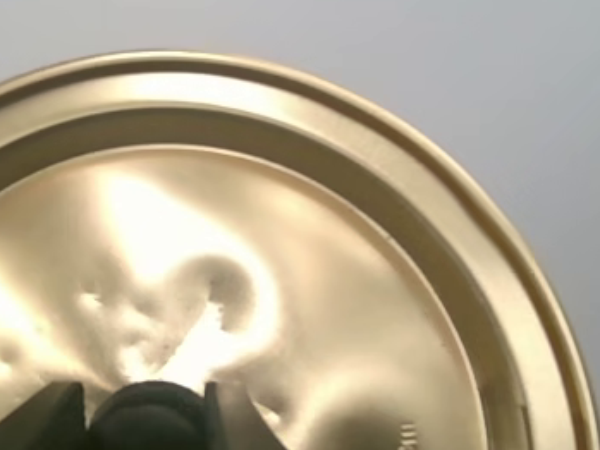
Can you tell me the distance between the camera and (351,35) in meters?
0.45

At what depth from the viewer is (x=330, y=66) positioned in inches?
17.29

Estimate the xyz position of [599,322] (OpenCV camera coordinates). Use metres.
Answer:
(0.188, 0.062, 0.448)

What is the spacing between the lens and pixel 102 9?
0.43 m

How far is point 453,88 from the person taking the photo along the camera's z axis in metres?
0.45

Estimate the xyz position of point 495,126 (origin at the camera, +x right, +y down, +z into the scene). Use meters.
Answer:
(0.122, -0.062, 0.443)

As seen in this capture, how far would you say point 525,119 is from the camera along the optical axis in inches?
17.60

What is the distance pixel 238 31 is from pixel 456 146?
0.16 meters

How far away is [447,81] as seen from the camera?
1.466 feet

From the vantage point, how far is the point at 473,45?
0.46m

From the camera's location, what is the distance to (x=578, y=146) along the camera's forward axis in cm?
44.9

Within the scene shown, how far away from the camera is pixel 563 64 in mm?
461

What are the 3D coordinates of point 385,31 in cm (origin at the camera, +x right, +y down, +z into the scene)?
(5.5, -12.6, 45.0)

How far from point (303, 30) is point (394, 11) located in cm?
6.2
